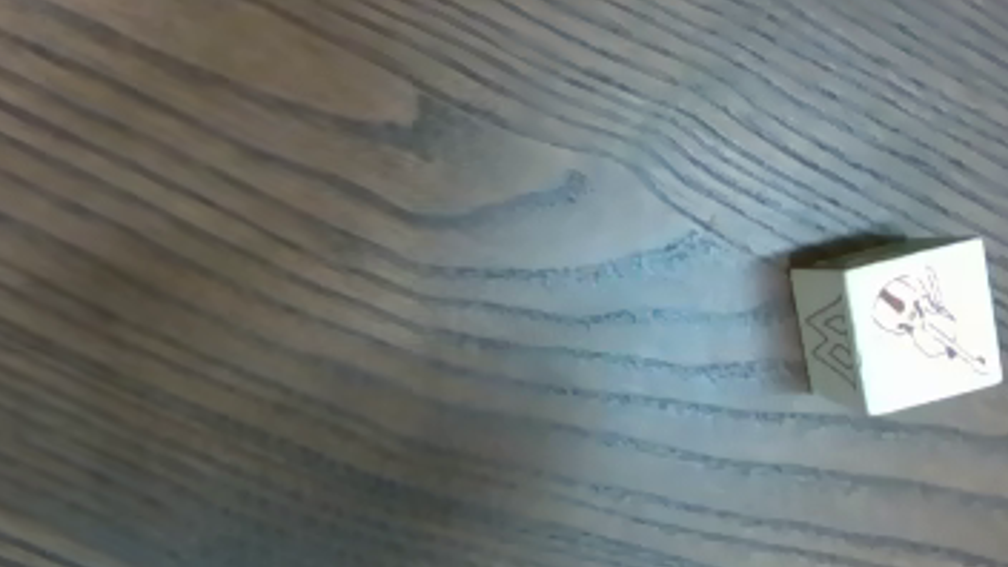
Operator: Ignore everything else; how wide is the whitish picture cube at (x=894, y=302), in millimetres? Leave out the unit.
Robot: 38
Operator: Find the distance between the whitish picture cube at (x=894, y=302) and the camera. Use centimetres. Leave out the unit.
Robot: 18.8
